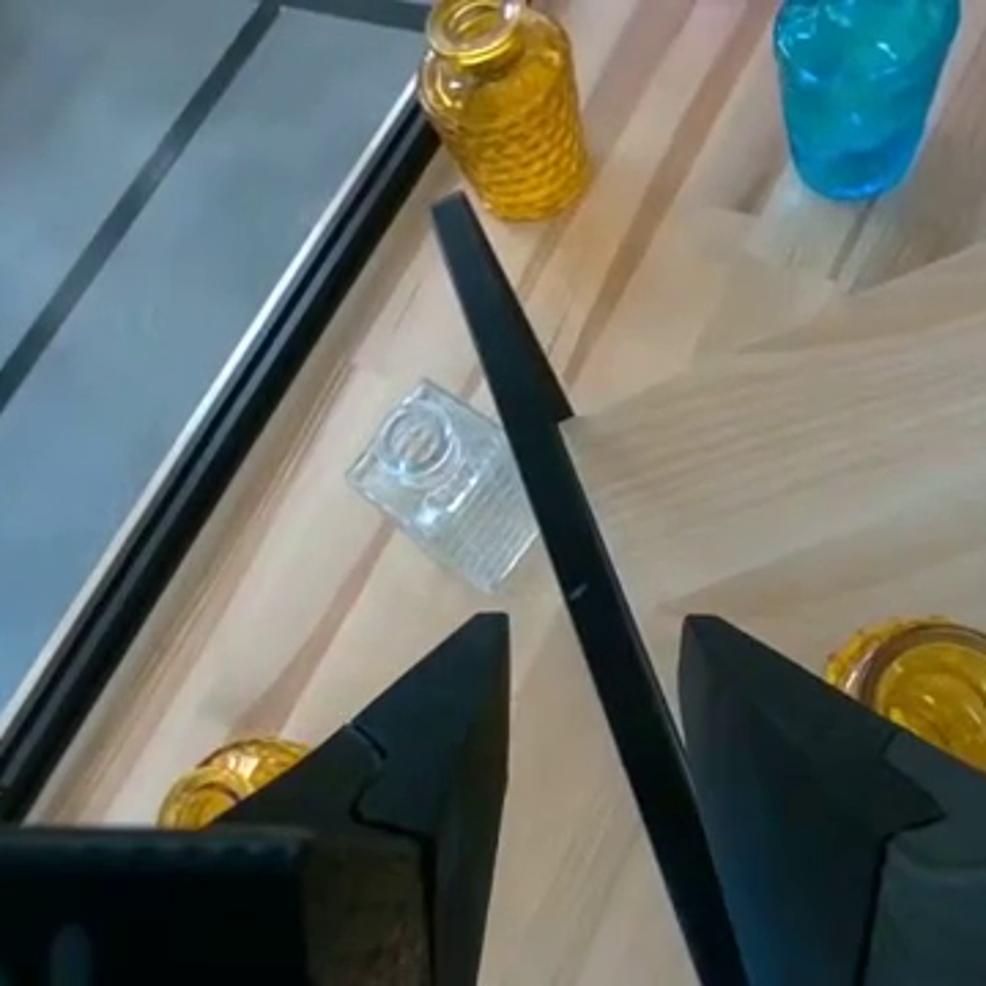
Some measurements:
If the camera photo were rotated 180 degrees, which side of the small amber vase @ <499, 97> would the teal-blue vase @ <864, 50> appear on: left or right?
Left
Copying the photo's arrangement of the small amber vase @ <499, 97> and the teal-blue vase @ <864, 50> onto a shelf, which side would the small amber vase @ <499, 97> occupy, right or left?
Left
